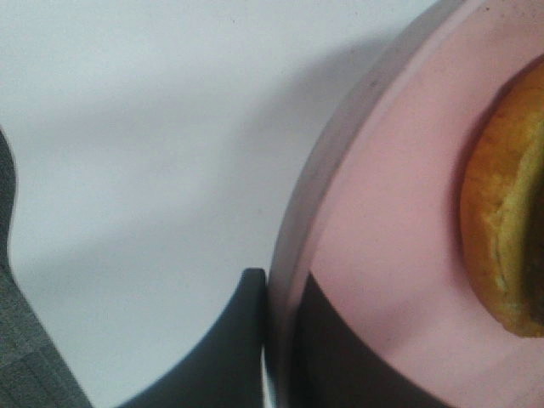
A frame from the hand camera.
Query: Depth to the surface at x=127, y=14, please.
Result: Approx. 177 mm
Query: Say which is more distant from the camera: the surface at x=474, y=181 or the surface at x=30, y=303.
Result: The surface at x=30, y=303
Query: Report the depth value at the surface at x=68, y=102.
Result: Approx. 179 mm
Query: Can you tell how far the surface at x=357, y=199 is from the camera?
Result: Approx. 115 mm
